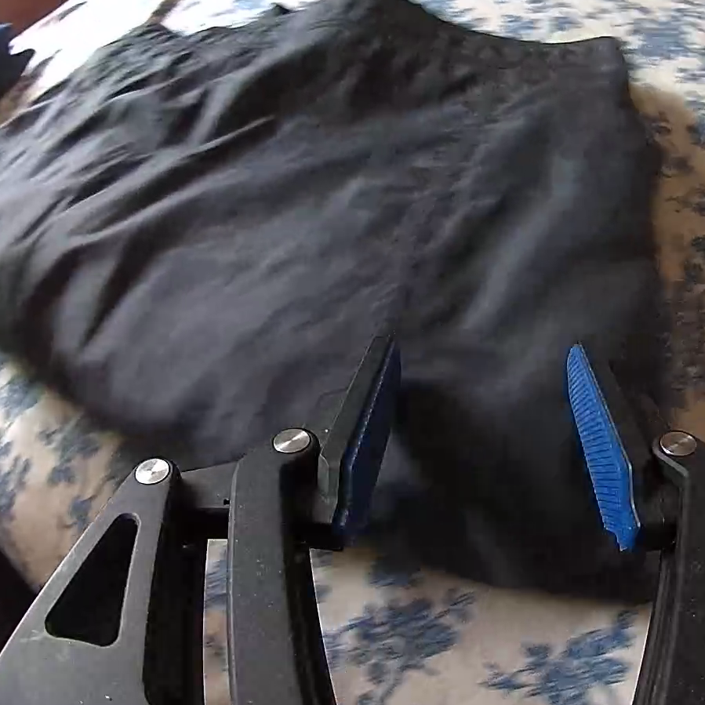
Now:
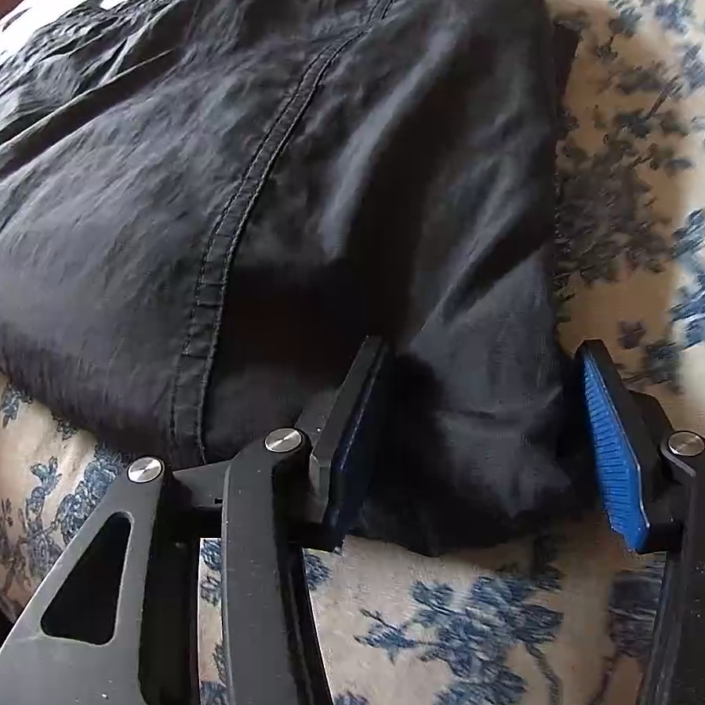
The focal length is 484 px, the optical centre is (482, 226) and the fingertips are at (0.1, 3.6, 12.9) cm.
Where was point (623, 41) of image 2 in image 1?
[699, 153]
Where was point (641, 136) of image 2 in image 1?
out of view
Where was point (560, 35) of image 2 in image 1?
[649, 149]
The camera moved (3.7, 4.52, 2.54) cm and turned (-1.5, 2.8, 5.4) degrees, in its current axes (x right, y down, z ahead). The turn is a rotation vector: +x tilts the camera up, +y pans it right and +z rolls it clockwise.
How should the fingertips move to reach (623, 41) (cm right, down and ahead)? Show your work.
In image 1: (699, 153)
Lens distortion: too large to triangulate
Depth by eye ≈ 27.1 cm
Right of the camera ≈ 8.6 cm
Down from the camera ≈ -11.3 cm
From the fingertips = (right, down, depth) − fingertips = (8.6, -11.3, 27.1) − (0.1, 3.6, 12.9) = (8.5, -14.9, 14.2) cm
Between the fingers? no
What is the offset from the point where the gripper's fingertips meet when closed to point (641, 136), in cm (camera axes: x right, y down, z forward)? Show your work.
In image 1: out of view, so can't triangulate
Depth by eye ≈ 21.6 cm
Right of the camera ≈ 7.5 cm
Down from the camera ≈ -4.3 cm
From the fingertips = (right, down, depth) − fingertips = (7.5, -4.3, 21.6) − (0.1, 3.6, 12.9) = (7.4, -7.9, 8.7) cm
Between the fingers? no
